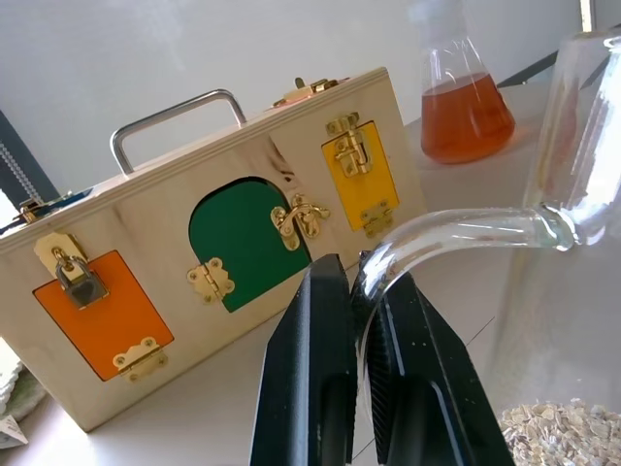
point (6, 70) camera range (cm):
49.3
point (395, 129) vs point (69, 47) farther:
point (69, 47)
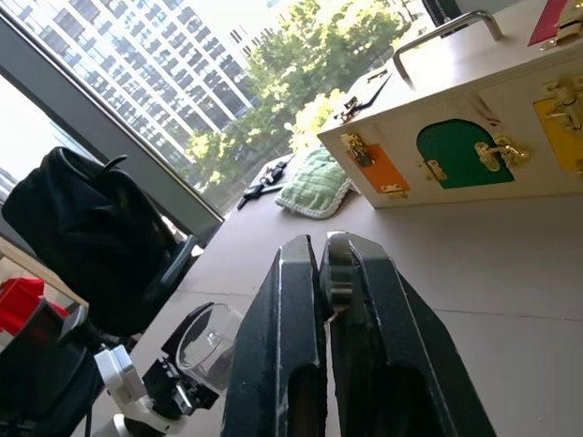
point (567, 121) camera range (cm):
26.0
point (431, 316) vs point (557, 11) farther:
point (557, 11)
